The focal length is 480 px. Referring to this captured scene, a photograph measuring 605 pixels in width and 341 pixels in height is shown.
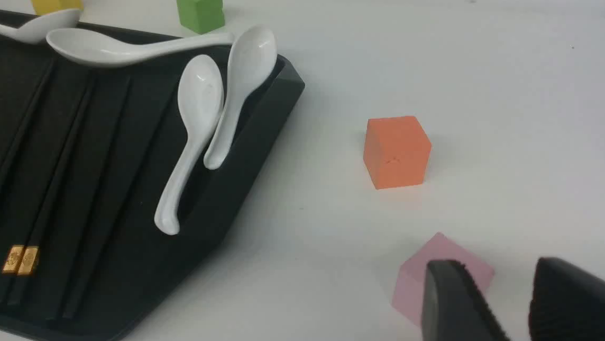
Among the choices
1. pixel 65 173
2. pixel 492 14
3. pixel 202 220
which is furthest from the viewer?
pixel 492 14

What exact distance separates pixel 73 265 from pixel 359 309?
0.170 m

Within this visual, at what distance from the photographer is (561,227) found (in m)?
0.304

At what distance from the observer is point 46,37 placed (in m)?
0.422

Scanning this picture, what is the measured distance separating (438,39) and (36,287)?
42.9 cm

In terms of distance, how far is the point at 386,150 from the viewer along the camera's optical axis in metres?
0.317

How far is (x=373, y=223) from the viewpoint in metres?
0.315

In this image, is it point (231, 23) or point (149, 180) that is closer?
point (149, 180)

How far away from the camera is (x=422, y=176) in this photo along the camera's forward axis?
33.5cm

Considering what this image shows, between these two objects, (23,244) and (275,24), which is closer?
(23,244)

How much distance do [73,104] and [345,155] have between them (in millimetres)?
228

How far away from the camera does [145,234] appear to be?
0.999 ft

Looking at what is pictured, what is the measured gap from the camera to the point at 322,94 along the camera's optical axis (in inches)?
17.29

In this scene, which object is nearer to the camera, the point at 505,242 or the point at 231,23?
the point at 505,242

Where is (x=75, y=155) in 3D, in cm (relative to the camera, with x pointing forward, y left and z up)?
(35.4, 16.6, 1.1)

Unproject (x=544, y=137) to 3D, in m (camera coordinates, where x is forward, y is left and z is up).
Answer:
(0.374, -0.188, 0.026)

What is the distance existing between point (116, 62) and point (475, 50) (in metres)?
0.345

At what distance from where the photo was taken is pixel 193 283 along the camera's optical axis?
0.935ft

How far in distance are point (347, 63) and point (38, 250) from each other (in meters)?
0.319

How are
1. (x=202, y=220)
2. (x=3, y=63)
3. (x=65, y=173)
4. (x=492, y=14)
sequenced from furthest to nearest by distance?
(x=492, y=14)
(x=3, y=63)
(x=65, y=173)
(x=202, y=220)

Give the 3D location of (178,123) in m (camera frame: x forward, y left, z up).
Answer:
(0.382, 0.098, 0.037)

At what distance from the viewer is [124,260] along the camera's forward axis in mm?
290

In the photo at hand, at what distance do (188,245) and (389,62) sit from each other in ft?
0.975
